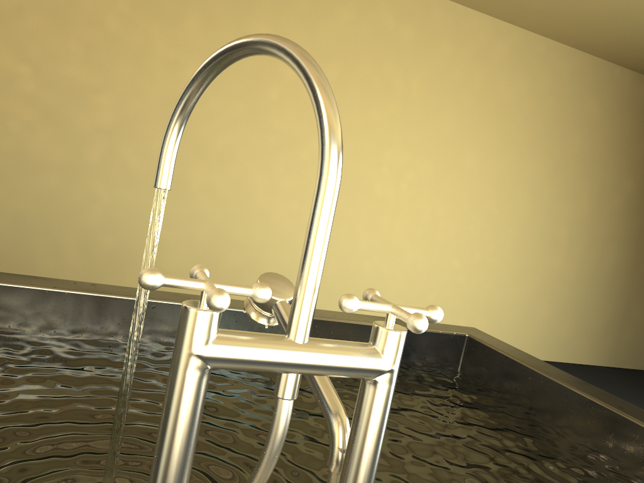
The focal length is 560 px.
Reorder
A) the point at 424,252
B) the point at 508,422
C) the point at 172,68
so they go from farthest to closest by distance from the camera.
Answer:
the point at 424,252
the point at 172,68
the point at 508,422

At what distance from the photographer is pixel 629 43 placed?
426cm

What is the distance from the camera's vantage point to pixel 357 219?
13.6ft

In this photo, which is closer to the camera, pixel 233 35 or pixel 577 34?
pixel 233 35

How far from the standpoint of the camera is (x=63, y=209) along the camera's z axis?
3.41 metres

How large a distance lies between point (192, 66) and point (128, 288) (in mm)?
2524

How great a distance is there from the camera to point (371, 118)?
4.06m

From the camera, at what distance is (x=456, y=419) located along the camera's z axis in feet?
4.13

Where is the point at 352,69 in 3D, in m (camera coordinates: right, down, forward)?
(0.22, -1.16, 3.95)

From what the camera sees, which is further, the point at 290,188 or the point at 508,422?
the point at 290,188

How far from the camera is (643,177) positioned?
16.8 feet

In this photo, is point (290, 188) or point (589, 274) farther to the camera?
point (589, 274)

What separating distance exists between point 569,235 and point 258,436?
455cm

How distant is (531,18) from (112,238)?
3.39 metres

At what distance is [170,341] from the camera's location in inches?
53.1

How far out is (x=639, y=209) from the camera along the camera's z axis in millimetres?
5151

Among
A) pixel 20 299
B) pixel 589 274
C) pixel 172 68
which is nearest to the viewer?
pixel 20 299

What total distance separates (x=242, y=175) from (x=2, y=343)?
269cm

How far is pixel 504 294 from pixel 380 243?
1280 mm

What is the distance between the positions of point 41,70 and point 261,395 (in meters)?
2.88

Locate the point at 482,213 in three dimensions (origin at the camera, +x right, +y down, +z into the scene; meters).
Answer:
(1.30, -0.16, 4.52)

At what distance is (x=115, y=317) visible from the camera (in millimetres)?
1295

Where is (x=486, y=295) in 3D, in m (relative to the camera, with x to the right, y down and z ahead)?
(1.37, 0.53, 4.66)
